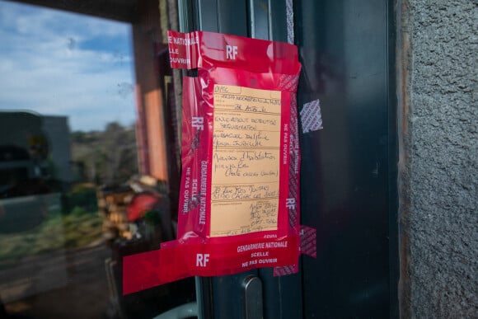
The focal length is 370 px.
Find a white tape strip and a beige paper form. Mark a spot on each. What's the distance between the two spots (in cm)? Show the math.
White tape strip: at (311, 116), depth ≈ 53.8 cm
Beige paper form: at (245, 161), depth ≈ 50.5 cm
Offset across the image ≈ 11.7 cm
Depth offset = 53.8 − 50.5 = 3.3 cm
Total distance = √(offset across the image² + depth offset²) = √(11.7² + 3.3²) = 12.2 cm
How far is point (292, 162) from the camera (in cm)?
55.0
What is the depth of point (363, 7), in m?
0.464
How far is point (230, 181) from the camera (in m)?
0.498
